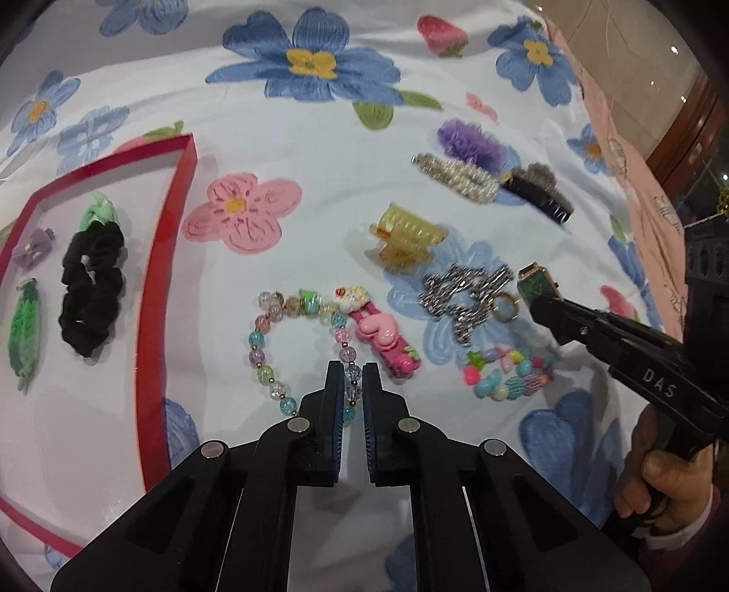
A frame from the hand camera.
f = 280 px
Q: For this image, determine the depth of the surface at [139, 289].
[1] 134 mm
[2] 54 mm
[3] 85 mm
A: 1
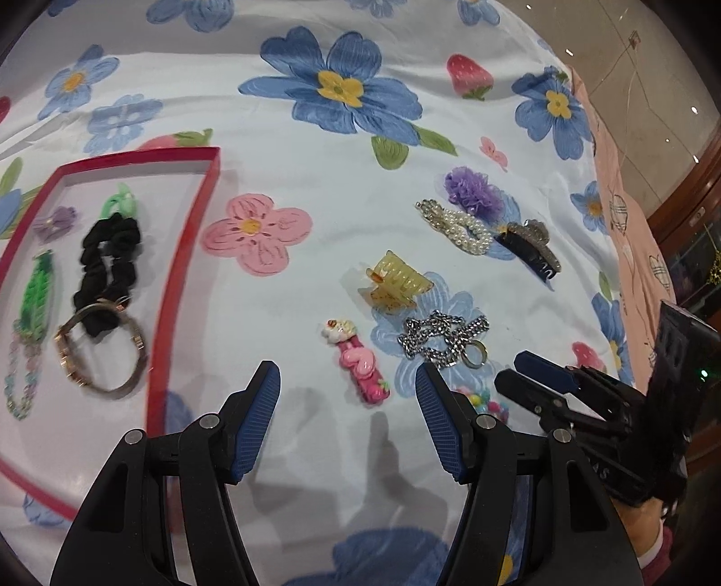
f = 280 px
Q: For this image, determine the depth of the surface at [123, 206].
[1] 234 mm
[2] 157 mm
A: 2
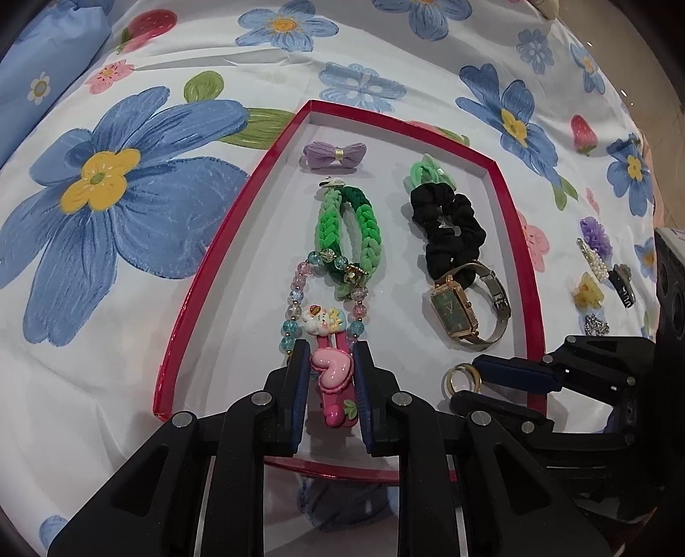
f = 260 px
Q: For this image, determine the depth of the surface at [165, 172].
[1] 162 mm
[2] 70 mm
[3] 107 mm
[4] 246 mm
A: 1
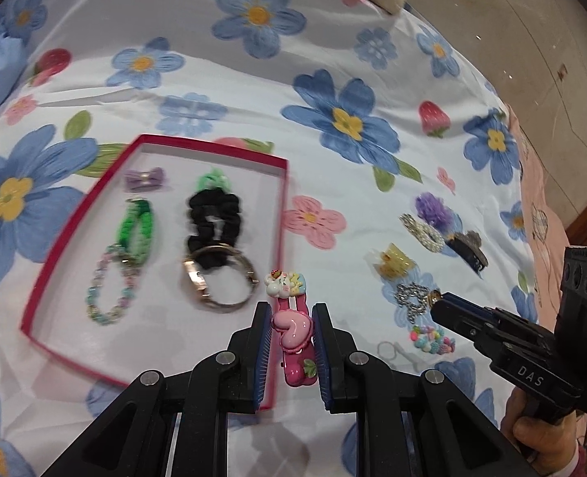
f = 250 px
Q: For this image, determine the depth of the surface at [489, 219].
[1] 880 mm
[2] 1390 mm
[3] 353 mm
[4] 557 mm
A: 4
